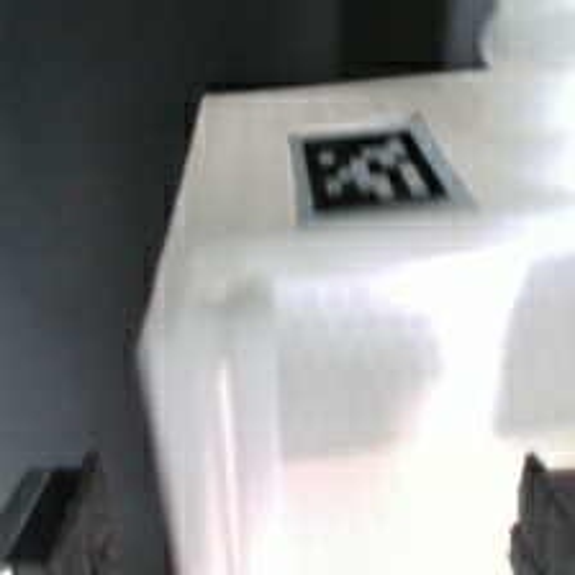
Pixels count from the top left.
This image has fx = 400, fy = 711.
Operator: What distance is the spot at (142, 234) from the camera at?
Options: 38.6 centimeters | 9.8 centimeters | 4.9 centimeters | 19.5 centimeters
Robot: 9.8 centimeters
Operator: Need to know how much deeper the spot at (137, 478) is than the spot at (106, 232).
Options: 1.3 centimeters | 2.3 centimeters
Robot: 2.3 centimeters
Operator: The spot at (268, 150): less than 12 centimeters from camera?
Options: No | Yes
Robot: Yes
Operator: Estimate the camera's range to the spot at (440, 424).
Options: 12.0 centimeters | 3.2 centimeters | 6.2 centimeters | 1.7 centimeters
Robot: 12.0 centimeters
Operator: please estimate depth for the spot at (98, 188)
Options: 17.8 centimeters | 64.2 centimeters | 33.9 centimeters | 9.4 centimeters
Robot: 9.4 centimeters
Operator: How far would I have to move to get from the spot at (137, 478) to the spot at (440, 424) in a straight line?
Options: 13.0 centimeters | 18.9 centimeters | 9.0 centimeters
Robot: 9.0 centimeters
